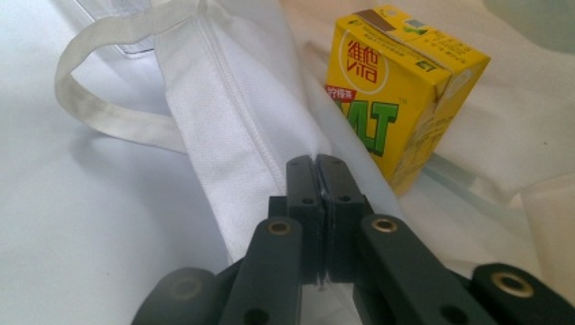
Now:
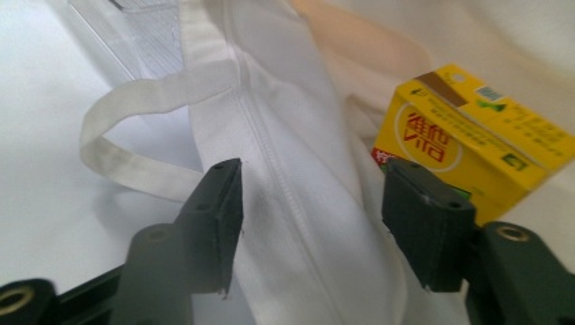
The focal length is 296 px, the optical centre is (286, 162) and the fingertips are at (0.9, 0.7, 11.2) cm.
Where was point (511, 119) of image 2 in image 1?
[430, 40]
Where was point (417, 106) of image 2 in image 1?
[352, 32]
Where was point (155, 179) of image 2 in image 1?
[129, 126]
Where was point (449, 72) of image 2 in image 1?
[383, 9]
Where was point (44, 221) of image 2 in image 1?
[21, 159]
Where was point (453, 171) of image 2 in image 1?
[384, 88]
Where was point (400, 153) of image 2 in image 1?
[346, 85]
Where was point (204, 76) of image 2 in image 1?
[167, 10]
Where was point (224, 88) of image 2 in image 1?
[184, 17]
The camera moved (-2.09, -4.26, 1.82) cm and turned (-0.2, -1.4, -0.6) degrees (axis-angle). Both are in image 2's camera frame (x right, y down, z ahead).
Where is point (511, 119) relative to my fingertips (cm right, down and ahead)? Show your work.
Match in image 1: (430, 40)
Lens distortion: small
Corrected for the turn = (430, 40) rotated by (0.2, 1.4, 0.6) degrees = (441, 39)
Shift in y = 39 − 119 = -80 px
Pixels from centre = 39 − 162 = -123 px
Depth = (focal length × move down − pixels from centre × move ahead) / shift = (296 × (-4.26) − (-123) × 1.82) / (-80) = (-1260.96 − (-223.86)) / (-80) = -1037.1 / (-80) = 13.0 cm
Right of the camera = (x − centre x) × depth / focal length = (511 − 286) × 13.0 / 296 = 9.9 cm
Down from the camera = (y − centre y) × depth / focal length = (119 − 162) × 13.0 / 296 = -1.9 cm
Offset = (right, down, depth) − fingertips = (9.9, -1.9, 13.0) − (0.9, 0.7, 11.2) = (9.0, -2.6, 1.8) cm
Would the fingertips close on that exact spot? no
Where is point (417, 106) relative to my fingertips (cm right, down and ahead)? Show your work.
Match in image 1: (352, 32)
Lens distortion: small
Corrected for the turn = (352, 32) rotated by (0.2, 1.4, 0.6) degrees = (361, 31)
Shift in y = 31 − 106 = -75 px
Pixels from centre = 31 − 162 = -131 px
Depth = (focal length × move down − pixels from centre × move ahead) / shift = (296 × (-4.26) − (-131) × 1.82) / (-75) = (-1260.96 − (-238.42)) / (-75) = -1022.54 / (-75) = 13.6 cm
Right of the camera = (x − centre x) × depth / focal length = (417 − 286) × 13.6 / 296 = 6.0 cm
Down from the camera = (y − centre y) × depth / focal length = (106 − 162) × 13.6 / 296 = -2.6 cm
Offset = (right, down, depth) − fingertips = (6.0, -2.6, 13.6) − (0.9, 0.7, 11.2) = (5.1, -3.3, 2.4) cm
Would the fingertips close on that exact spot? no
